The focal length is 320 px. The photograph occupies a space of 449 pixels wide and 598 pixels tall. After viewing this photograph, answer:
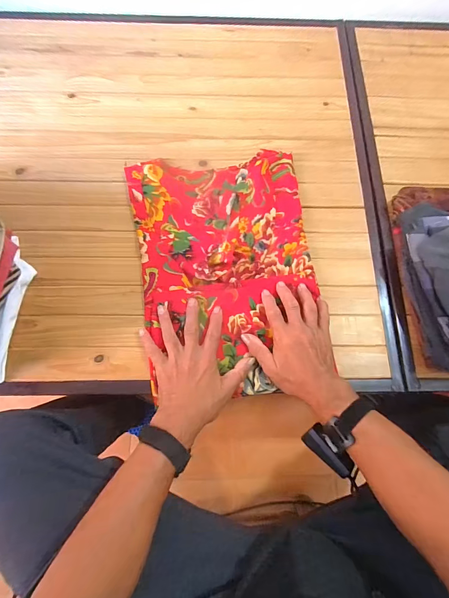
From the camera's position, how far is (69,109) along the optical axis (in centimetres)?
63.0

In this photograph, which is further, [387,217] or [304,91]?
[304,91]

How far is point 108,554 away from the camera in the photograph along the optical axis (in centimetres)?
29.8

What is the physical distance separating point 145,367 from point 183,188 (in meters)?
0.312

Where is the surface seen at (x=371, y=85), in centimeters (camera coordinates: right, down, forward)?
(29.7, -43.3, 64.9)

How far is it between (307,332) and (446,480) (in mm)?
218

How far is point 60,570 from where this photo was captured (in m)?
0.291

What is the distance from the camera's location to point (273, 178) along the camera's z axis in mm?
572

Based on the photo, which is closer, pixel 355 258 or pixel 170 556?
pixel 170 556

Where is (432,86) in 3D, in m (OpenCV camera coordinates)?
(0.411, -0.420, 0.635)

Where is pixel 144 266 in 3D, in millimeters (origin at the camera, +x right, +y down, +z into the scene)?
(-131, -53, 523)

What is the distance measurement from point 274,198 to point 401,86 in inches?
14.49

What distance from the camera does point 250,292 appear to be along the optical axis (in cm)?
51.4

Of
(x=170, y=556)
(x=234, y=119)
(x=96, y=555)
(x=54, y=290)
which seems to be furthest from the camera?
(x=234, y=119)

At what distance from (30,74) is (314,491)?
1.109m

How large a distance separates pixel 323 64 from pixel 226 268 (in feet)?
1.652

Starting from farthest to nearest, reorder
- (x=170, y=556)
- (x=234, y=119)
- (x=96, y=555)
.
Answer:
(x=234, y=119), (x=170, y=556), (x=96, y=555)

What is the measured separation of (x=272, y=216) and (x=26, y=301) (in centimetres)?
42.3

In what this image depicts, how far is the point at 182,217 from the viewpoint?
1.788 ft

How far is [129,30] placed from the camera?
69.2 cm

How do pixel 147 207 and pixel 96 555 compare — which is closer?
pixel 96 555

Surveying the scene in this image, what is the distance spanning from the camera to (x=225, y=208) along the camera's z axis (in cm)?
54.1

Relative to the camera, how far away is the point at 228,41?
683mm
